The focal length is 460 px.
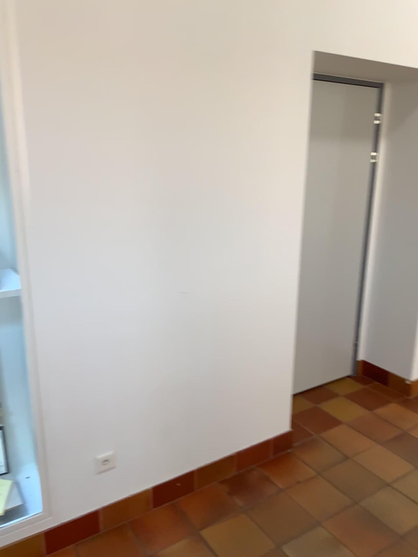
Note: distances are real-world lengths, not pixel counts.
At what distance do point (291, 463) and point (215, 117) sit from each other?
1.84 meters

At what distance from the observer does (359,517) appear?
7.04ft

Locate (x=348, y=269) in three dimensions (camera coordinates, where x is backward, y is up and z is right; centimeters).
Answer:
(-328, 2, 99)

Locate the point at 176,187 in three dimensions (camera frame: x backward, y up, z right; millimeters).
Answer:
(-1916, 354, -132)

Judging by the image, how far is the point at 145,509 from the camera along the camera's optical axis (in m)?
2.16

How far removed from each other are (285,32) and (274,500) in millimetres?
2179

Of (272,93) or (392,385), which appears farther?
(392,385)

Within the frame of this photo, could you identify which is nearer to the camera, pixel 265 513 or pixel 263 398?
pixel 265 513

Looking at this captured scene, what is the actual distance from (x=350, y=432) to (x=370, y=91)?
2.17m

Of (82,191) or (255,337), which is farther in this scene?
(255,337)

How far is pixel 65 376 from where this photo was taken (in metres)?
1.83

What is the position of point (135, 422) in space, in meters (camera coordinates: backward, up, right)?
(-2.06, -0.67, -0.33)

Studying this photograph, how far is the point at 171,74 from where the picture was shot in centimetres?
180

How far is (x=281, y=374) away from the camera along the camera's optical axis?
8.22 ft

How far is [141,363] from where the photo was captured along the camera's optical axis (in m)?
2.01

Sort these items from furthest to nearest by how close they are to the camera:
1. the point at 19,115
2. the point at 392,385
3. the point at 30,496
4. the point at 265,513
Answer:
the point at 392,385 > the point at 265,513 > the point at 30,496 > the point at 19,115

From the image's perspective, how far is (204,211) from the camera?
2.02 meters

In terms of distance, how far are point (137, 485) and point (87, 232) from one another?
121cm

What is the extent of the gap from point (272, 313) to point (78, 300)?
1019mm

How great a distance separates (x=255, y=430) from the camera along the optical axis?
2498mm

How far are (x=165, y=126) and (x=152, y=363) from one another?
101 centimetres

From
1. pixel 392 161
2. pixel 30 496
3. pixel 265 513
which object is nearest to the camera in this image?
pixel 30 496

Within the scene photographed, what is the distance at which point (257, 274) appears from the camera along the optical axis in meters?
2.26
